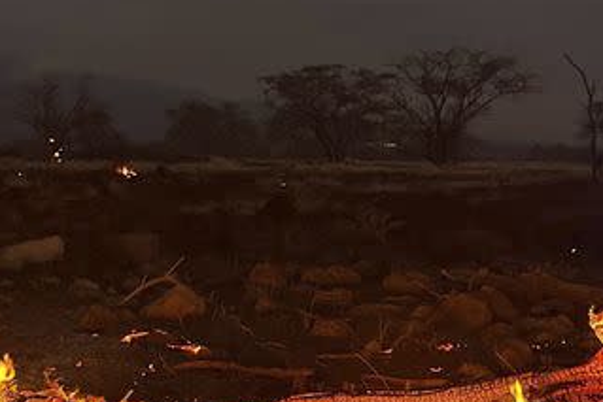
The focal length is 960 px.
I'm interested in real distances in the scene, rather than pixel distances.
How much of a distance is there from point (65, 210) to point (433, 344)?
8036mm

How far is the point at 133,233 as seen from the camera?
12040 mm

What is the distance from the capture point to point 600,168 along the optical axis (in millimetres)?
40017

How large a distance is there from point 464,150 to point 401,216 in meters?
41.5

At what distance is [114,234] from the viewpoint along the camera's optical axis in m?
11.8

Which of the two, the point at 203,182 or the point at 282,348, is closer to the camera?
the point at 282,348

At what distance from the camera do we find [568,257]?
12.6 meters

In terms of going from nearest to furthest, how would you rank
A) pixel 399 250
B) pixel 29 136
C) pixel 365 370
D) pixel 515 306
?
pixel 365 370, pixel 515 306, pixel 399 250, pixel 29 136

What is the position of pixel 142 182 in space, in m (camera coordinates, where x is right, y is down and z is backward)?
(-3.22, -0.38, -19.32)

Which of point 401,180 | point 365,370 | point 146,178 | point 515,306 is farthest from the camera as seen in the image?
point 401,180

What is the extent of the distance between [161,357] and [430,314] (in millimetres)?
2346

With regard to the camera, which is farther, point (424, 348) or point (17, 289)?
point (17, 289)

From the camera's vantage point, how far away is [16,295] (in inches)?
352

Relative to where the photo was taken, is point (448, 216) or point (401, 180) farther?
point (401, 180)

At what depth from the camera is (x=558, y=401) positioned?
183 inches

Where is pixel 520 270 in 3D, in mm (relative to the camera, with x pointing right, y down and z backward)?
(2333, 760, -10568)

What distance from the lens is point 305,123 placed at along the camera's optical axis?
4963 centimetres

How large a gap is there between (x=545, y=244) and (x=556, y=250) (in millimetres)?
368

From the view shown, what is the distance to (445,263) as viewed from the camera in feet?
39.2

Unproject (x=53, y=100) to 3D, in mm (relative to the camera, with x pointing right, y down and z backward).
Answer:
(-14249, -5760, -54557)

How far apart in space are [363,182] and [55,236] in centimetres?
1744

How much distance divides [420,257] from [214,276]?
3.11 m

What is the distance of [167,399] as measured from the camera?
6145 millimetres
